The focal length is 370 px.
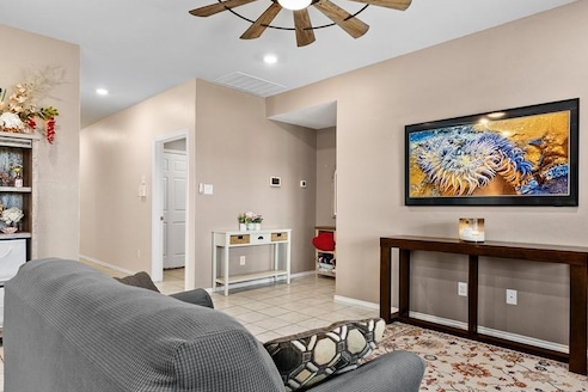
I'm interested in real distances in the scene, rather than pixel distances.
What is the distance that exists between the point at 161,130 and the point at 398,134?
333 centimetres

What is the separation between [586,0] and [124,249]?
251 inches

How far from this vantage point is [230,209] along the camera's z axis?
517 cm

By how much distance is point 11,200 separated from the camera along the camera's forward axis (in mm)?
3369

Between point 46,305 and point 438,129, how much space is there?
11.3ft

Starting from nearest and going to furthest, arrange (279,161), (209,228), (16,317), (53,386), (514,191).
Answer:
1. (53,386)
2. (16,317)
3. (514,191)
4. (209,228)
5. (279,161)

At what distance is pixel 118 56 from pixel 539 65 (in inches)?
159

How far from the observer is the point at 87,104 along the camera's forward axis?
19.4ft

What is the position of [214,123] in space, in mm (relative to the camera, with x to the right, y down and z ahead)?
(-1043, -946, 4975)

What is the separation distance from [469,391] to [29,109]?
415cm

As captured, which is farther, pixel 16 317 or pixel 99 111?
pixel 99 111

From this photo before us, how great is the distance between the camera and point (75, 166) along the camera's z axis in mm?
3742

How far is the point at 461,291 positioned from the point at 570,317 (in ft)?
3.27

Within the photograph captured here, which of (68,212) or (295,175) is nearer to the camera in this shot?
(68,212)

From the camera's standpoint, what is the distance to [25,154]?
343cm

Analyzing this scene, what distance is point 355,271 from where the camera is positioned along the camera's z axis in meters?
4.34

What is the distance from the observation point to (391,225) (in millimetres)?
3998

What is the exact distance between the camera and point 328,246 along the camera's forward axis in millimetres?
5563

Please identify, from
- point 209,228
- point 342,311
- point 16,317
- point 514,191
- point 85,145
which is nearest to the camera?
point 16,317

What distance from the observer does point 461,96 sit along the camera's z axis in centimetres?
349

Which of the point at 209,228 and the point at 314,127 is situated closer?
the point at 209,228

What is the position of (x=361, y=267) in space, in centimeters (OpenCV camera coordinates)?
(78, 83, 429)

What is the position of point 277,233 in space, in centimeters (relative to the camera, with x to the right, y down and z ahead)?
(-23, 55, 538)
